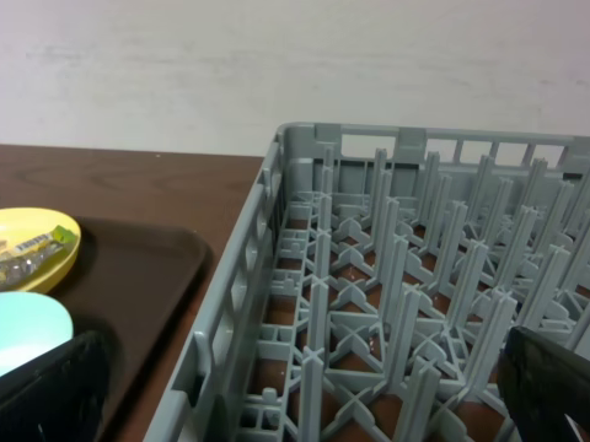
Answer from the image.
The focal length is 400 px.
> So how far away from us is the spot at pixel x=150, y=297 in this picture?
34.7 centimetres.
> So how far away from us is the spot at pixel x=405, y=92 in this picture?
55.1 centimetres.
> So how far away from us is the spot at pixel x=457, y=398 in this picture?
25.6 centimetres.
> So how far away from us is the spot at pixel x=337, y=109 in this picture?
57.1 centimetres.
